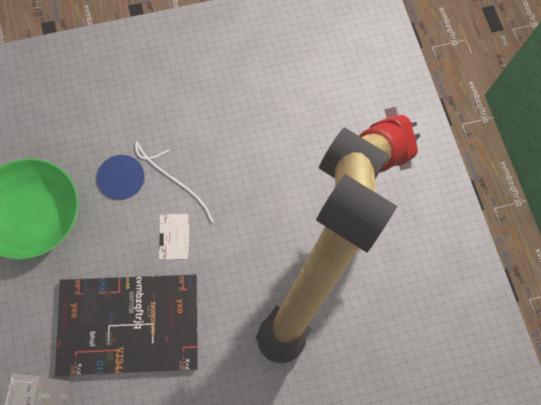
Query: How much distance separates the camera from the bowl at pixel (25,208)?
Result: around 1.189 m
Query: Checking: how far is pixel (258,163) from my camera right now?
Result: around 1.236 m
Query: Now find how far the book at pixel (127,325) is from the bowl at pixel (25,208).
Result: around 0.297 m
Query: How much distance separates the camera from the book at pixel (127,325)?
Result: around 1.121 m
Query: Nearer to camera: the coaster at pixel (120,177), or pixel (502,194)?
Result: the coaster at pixel (120,177)
Query: What's the distance from my viewpoint to pixel (285,183)?
Result: around 1.225 m
Query: Which sits in front relative to the camera, pixel (171,235) or pixel (366,171)?
Result: pixel (366,171)
Query: Please report the distance between the lens and pixel (118,286).
Result: around 1.142 m
